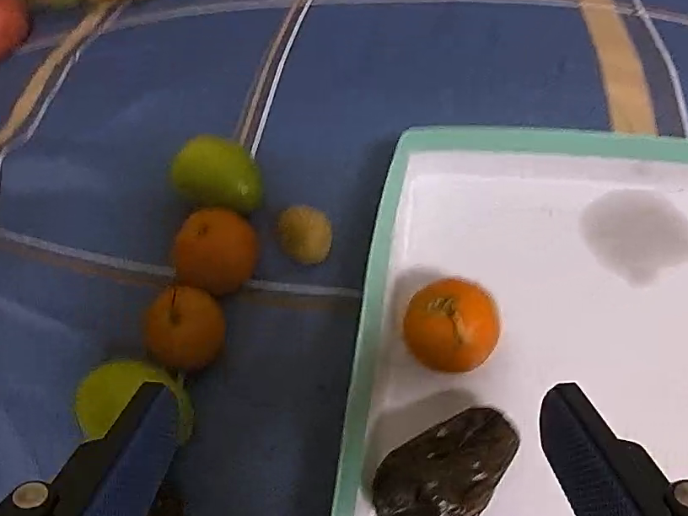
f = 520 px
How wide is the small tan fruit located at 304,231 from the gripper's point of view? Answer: ~24 millimetres.
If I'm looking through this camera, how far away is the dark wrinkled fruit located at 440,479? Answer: ~148 millimetres.
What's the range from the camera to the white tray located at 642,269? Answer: ~202 millimetres.
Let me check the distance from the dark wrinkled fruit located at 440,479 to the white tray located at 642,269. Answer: ~129 millimetres.
